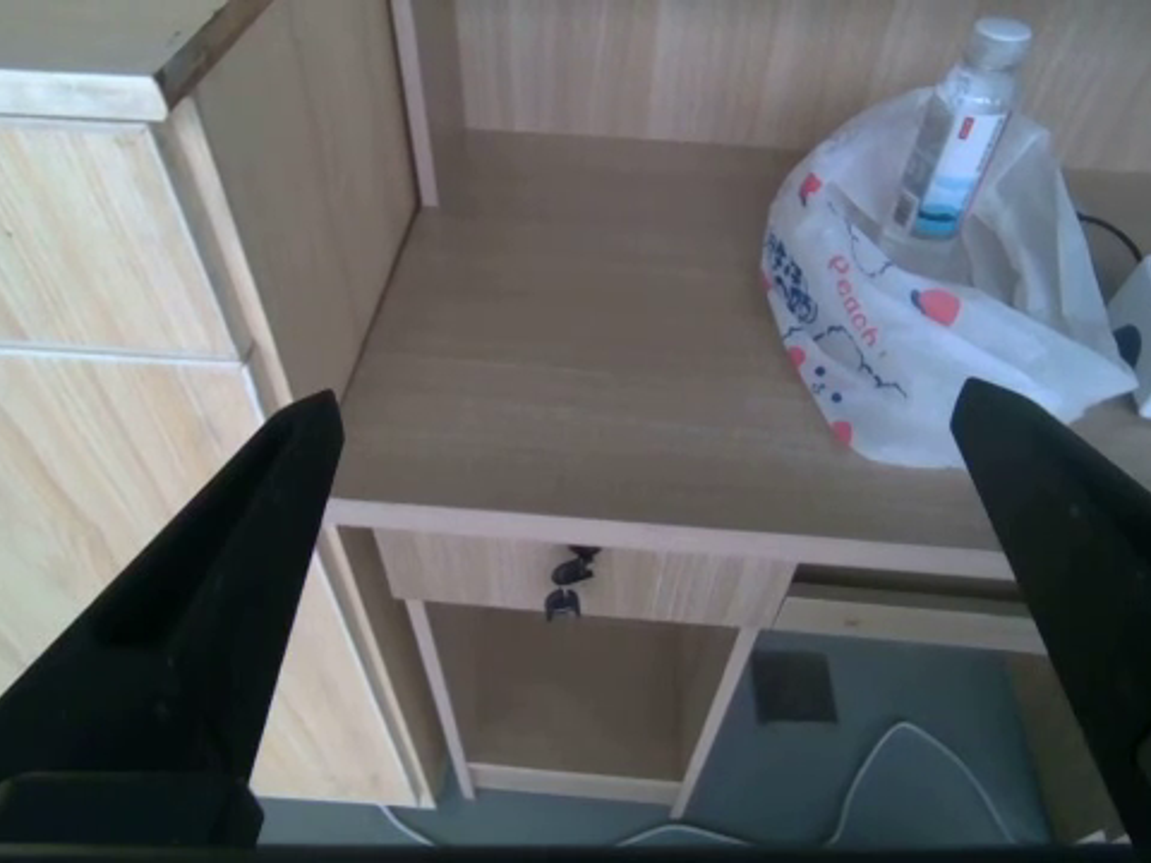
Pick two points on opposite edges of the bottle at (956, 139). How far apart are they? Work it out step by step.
Real size ~ 5.0 cm
Opposite edges: (921, 124), (989, 154)
Size in the image = sqrt((989 - 921)**2 + (154 - 124)**2) = 74 px
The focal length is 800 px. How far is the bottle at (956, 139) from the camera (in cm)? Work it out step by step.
Depth = focal length * real size / size in the image = 800 * 5.0 / 74 = 54.1 cm
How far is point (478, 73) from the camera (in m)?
0.700
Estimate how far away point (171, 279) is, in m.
0.364
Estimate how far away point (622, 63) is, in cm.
68.5
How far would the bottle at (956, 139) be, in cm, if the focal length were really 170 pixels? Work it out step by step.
Depth = focal length * real size / size in the image = 170 * 5.0 / 74 = 11.5 cm
